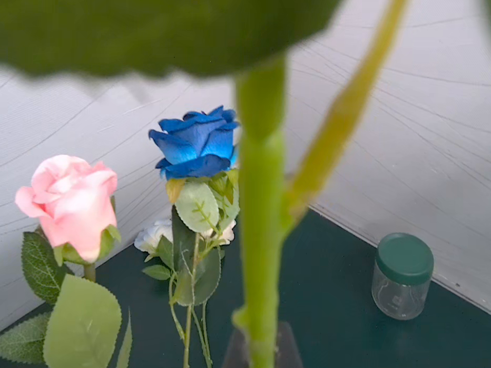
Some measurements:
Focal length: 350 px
Question: Give me the depth of the white rose at [150, 245]. I need it in centimeters.
Answer: 72 cm

Question: Figure out the length of the small green-lidded jar at [403, 264]. I need it in centimeters.
Answer: 13 cm

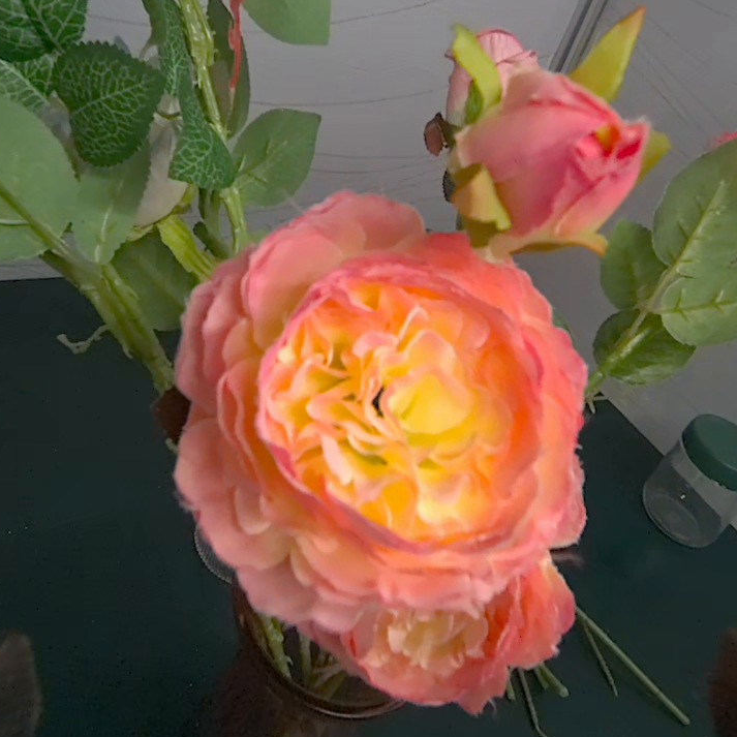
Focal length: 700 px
Question: Give me the depth of the coral bloom at [377, 367]. I need it in centimeters.
Answer: 13 cm

